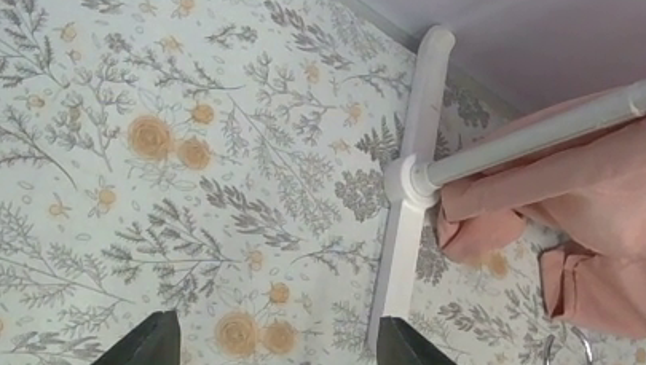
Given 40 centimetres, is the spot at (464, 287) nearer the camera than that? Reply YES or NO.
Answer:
NO.
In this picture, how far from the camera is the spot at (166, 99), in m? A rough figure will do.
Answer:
0.60 metres.
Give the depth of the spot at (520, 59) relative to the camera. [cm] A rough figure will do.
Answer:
79 centimetres.
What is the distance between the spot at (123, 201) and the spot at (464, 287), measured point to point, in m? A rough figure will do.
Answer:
0.37 metres.
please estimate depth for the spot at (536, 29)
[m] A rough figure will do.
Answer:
0.74 metres.
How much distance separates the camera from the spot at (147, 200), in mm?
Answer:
565 millimetres.
